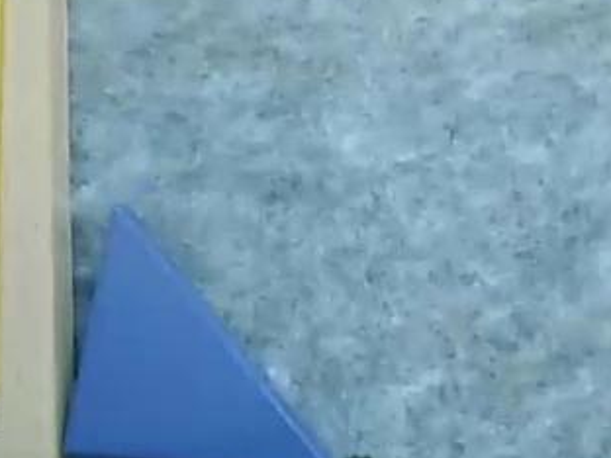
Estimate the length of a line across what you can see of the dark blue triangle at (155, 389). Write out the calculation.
Real size ~ 3.3 cm
Opposite edges: (70, 457), (228, 333)
Size in pixels = sqrt((228 - 70)**2 + (457 - 333)**2) = 201 px
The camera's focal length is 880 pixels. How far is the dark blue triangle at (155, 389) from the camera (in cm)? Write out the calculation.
Distance = focal length * real size / size in pixels = 880 * 3.3 / 201 = 14.4 cm
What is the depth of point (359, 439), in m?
0.157
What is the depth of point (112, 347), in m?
0.156
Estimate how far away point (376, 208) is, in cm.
17.2
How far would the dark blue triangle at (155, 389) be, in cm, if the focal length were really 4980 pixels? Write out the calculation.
Distance = focal length * real size / size in pixels = 4980 * 3.3 / 201 = 81.8 cm
